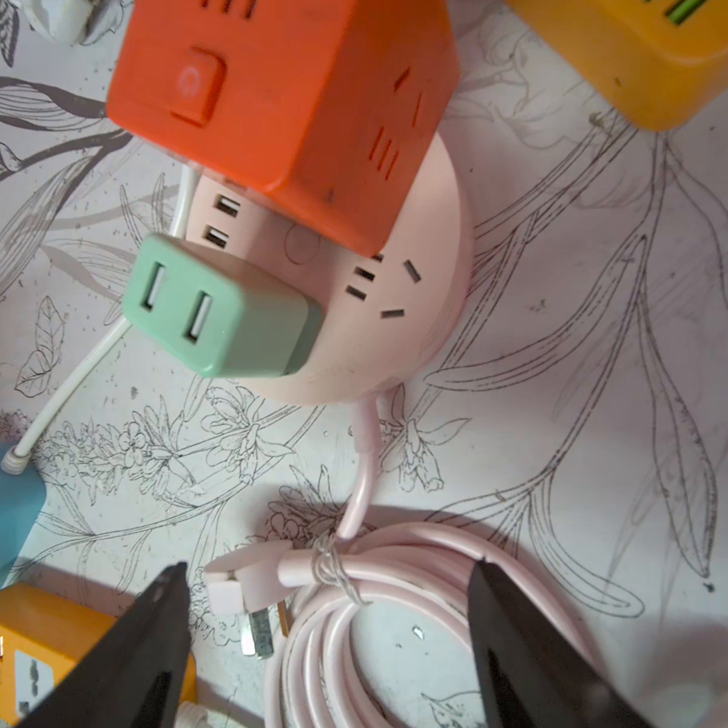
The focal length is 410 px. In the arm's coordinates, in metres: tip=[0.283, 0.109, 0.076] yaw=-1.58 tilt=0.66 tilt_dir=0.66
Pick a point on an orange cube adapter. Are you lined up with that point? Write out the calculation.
Orange cube adapter: pixel (287, 107)
Going straight down, the gripper lands at: (408, 506)
Offset right in the image ~ 0.000 m
Offset up in the image ~ 0.095 m
Image right, in the arm's axes = (cos(yaw), sin(yaw)) = (cos(-1.58), sin(-1.58)) = (-0.009, -1.000)
Image up, in the arm's axes = (-sin(yaw), cos(yaw)) = (1.000, -0.009)
Move = offset right * image right + offset up * image up = 0.000 * (-0.009, -1.000) + 0.095 * (1.000, -0.009) = (0.095, -0.001) m
Target = tip + move = (0.283, 0.109) + (0.095, -0.001) = (0.378, 0.108) m
Length of the move = sqrt(0.095**2 + (-0.001)**2) = 0.095 m
Lined up (within 0.02 m)? 0.095 >= 0.02, so no
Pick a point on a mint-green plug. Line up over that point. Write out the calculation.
Mint-green plug: pixel (219, 308)
Going straight down, the gripper lands at: (408, 506)
Offset right in the image ~ -0.028 m
Offset up in the image ~ 0.062 m
Image right, in the arm's axes = (cos(yaw), sin(yaw)) = (cos(-1.58), sin(-1.58)) = (-0.009, -1.000)
Image up, in the arm's axes = (-sin(yaw), cos(yaw)) = (1.000, -0.009)
Move = offset right * image right + offset up * image up = -0.028 * (-0.009, -1.000) + 0.062 * (1.000, -0.009) = (0.062, 0.027) m
Target = tip + move = (0.283, 0.109) + (0.062, 0.027) = (0.345, 0.136) m
Length of the move = sqrt(0.062**2 + 0.027**2) = 0.068 m
Lined up before the move (within 0.02 m)? 0.068 >= 0.02, so no
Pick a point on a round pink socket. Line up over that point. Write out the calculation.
Round pink socket: pixel (426, 283)
Going straight down, the gripper lands at: (408, 506)
Offset right in the image ~ 0.014 m
Offset up in the image ~ 0.073 m
Image right, in the arm's axes = (cos(yaw), sin(yaw)) = (cos(-1.58), sin(-1.58)) = (-0.009, -1.000)
Image up, in the arm's axes = (-sin(yaw), cos(yaw)) = (1.000, -0.009)
Move = offset right * image right + offset up * image up = 0.014 * (-0.009, -1.000) + 0.073 * (1.000, -0.009) = (0.073, -0.015) m
Target = tip + move = (0.283, 0.109) + (0.073, -0.015) = (0.356, 0.094) m
Length of the move = sqrt(0.073**2 + (-0.015)**2) = 0.075 m
Lined up before the move (within 0.02 m)? 0.075 >= 0.02, so no
